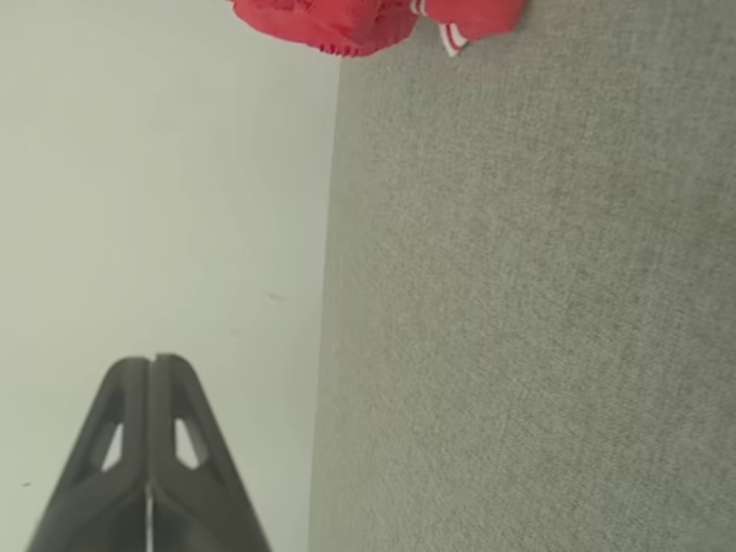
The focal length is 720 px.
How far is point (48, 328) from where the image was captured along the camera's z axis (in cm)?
58.0

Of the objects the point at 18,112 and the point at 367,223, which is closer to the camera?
the point at 367,223

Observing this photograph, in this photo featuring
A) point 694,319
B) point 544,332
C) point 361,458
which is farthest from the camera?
point 361,458

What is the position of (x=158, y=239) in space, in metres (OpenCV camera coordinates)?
(-0.177, -0.034, 0.597)

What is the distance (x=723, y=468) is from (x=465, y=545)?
0.115 metres

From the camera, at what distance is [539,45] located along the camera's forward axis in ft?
0.781

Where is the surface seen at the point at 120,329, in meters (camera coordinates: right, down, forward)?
(-0.216, 0.045, 0.602)

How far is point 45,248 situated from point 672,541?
20.57 inches

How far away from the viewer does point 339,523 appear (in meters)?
0.397

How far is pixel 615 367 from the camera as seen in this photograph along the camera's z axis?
0.660ft

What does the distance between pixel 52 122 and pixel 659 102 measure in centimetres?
48.5

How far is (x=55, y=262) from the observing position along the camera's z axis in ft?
1.877

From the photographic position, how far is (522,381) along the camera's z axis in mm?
238

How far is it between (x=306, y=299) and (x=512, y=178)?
0.415m

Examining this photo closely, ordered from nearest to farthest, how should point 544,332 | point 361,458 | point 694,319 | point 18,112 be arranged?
point 694,319 < point 544,332 < point 361,458 < point 18,112

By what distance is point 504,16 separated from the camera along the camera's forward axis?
24.4 centimetres

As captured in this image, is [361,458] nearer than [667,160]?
No

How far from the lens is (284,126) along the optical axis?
60.8cm

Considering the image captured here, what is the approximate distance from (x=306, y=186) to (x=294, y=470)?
0.901 ft

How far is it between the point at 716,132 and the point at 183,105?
1.547 ft

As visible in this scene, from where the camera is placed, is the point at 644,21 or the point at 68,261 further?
the point at 68,261

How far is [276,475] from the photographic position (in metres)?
0.685

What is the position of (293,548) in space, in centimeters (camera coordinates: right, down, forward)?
(-7.2, 27.8, 70.7)
